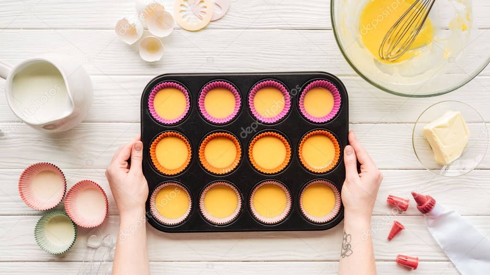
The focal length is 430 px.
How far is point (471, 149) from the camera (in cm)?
70.3
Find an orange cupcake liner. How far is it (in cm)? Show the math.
Position in the image: (74, 207)
Edges: (75, 183), (93, 227)
Apparent size = √((93 - 75)² + (227 - 183)²) = 48 px
Actual size ≈ 7.7 cm
Distance = focal length · actual size / apparent size = 430 · 7.7 / 48 = 69.0 cm
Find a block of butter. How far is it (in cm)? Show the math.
Position in the image: (447, 137)
Edges: (443, 165), (451, 110)
Apparent size = √((451 - 443)² + (165 - 110)²) = 56 px
Actual size ≈ 8.9 cm
Distance = focal length · actual size / apparent size = 430 · 8.9 / 56 = 68.3 cm
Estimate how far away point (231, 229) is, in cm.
68.3
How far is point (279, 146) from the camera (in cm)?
69.9
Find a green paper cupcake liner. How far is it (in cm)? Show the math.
Position in the image: (45, 234)
Edges: (50, 212), (57, 254)
Apparent size = √((57 - 50)² + (254 - 212)²) = 43 px
Actual size ≈ 7.0 cm
Distance = focal length · actual size / apparent size = 430 · 7.0 / 43 = 70.0 cm
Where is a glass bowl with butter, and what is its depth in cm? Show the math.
Position in the image: (450, 139)
Edges: (421, 114), (480, 162)
Apparent size = √((480 - 421)² + (162 - 114)²) = 76 px
Actual size ≈ 12.6 cm
Distance = focal length · actual size / apparent size = 430 · 12.6 / 76 = 71.3 cm
